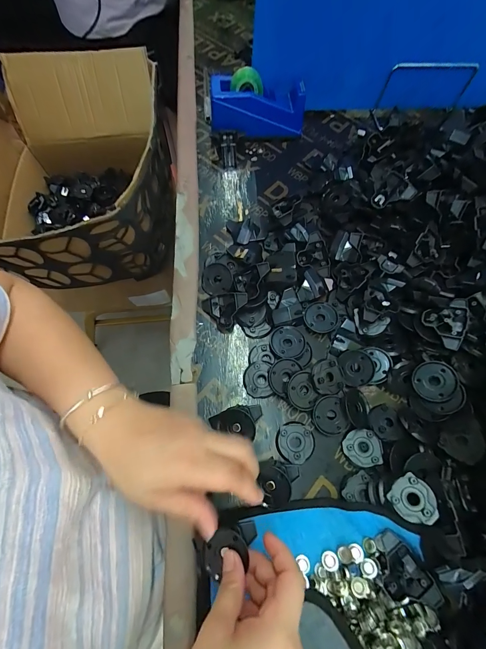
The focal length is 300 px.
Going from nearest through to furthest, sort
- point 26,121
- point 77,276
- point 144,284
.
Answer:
point 77,276 < point 144,284 < point 26,121

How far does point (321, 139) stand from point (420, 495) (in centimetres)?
51.9

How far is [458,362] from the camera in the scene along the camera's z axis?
0.334 metres

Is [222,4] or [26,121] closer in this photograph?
[222,4]

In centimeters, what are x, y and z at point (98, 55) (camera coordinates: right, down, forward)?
(-28.3, -52.4, 58.1)

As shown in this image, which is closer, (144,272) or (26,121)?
(144,272)

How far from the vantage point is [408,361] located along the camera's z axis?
34.1cm

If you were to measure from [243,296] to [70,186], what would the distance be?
57.1 centimetres

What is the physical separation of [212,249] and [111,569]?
14.17 inches

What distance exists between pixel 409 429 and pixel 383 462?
0.148 feet

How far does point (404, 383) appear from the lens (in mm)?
347

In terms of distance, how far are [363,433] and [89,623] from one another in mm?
291

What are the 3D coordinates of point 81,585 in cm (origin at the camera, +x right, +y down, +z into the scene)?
(-12.3, 19.9, 22.7)

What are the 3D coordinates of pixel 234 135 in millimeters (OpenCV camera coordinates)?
(-14, -302, 476)

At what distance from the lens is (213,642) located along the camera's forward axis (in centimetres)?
19.7

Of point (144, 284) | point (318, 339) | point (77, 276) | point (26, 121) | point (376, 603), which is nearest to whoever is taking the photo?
point (376, 603)

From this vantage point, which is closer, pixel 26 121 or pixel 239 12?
pixel 239 12

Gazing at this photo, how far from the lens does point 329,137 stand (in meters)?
0.499

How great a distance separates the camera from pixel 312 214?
1.411ft

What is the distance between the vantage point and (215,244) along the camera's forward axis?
0.419 meters

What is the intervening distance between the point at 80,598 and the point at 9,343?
0.216 meters

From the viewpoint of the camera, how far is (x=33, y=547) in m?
0.196

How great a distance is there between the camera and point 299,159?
0.479m
